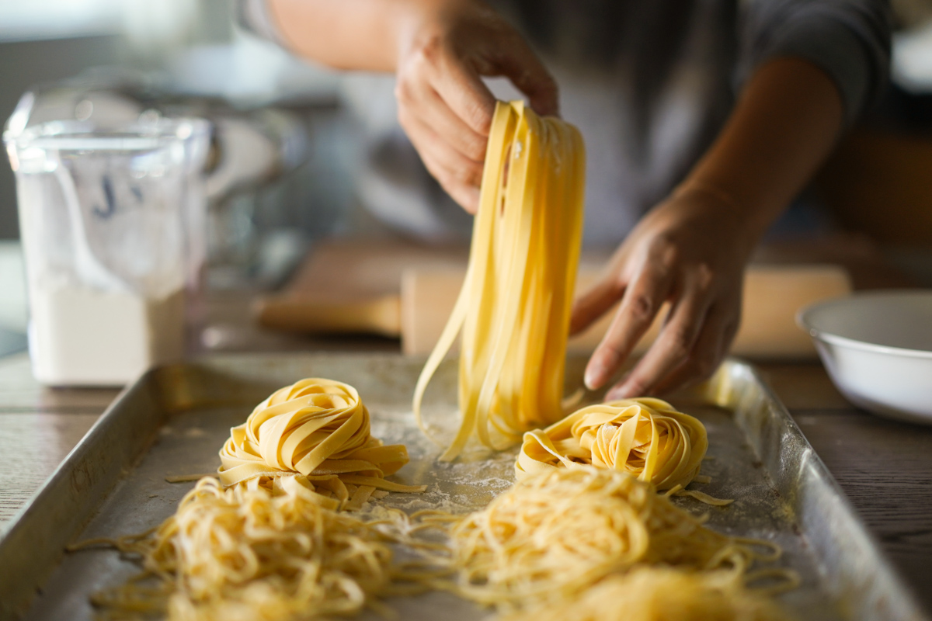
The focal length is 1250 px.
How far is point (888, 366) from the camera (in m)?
0.715
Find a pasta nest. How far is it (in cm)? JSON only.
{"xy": [579, 537], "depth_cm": 59.1}
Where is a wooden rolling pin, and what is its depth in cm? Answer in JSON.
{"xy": [444, 288], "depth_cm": 89.5}
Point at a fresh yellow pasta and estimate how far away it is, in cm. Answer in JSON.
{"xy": [517, 280], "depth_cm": 73.5}
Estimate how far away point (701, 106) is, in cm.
111.8
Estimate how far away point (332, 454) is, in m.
0.672
